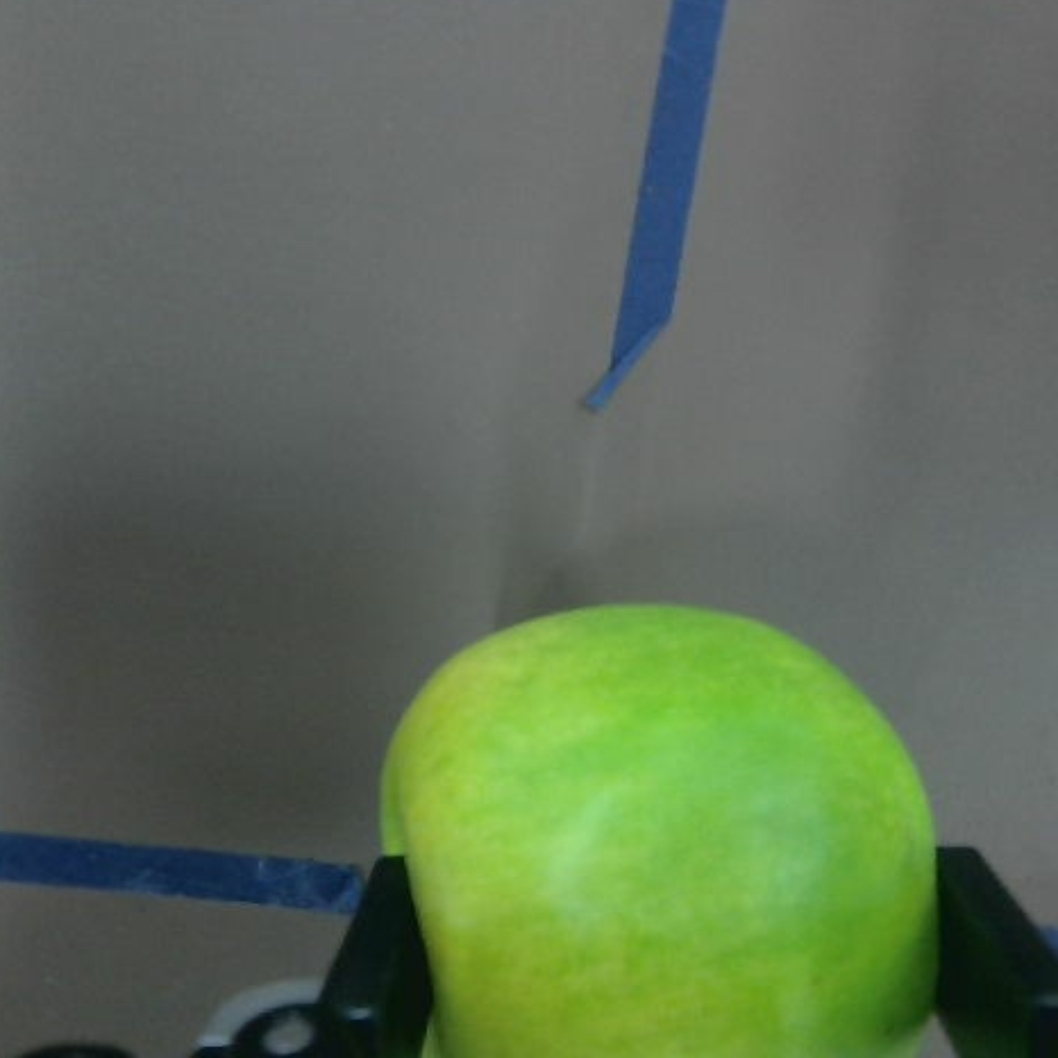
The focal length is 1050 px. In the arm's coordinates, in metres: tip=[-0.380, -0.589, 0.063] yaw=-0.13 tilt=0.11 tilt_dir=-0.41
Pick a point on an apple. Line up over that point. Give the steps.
Apple: at (659, 841)
Spot straight below the gripper: (673, 893)
Error right in the picture ≈ -0.005 m
Error up in the picture ≈ 0.017 m
Picture right, in the arm's axes = (cos(yaw), sin(yaw)) = (cos(-0.13), sin(-0.13)) = (0.992, -0.130)
Picture up, in the arm's axes = (-sin(yaw), cos(yaw)) = (0.130, 0.992)
Move = error right × picture right + error up × picture up = -0.005 × (0.992, -0.130) + 0.017 × (0.130, 0.992) = (-0.003, 0.018) m
New position = tip + move = (-0.380, -0.589) + (-0.003, 0.018) = (-0.383, -0.571) m
Distance to move = √((-0.003)² + 0.018²) = 0.018 m
Lined up to begin with (within 0.02 m)? 0.018 < 0.02, so yes
